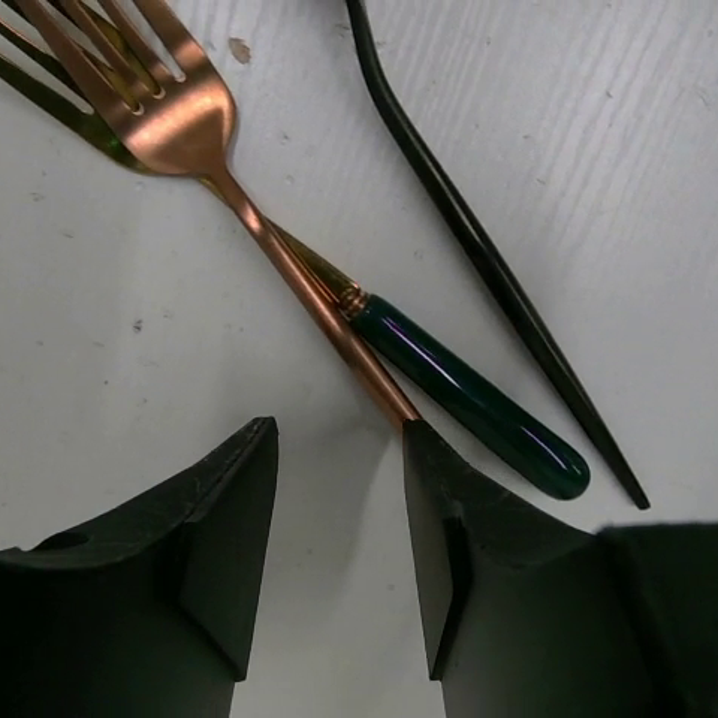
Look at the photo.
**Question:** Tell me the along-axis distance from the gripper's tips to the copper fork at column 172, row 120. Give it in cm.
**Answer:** around 4.5 centimetres

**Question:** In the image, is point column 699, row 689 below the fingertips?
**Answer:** yes

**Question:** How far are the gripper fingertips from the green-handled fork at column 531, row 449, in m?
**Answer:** around 0.054 metres

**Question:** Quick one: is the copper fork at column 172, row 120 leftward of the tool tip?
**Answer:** yes

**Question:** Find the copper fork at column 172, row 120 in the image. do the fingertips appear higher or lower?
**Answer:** lower

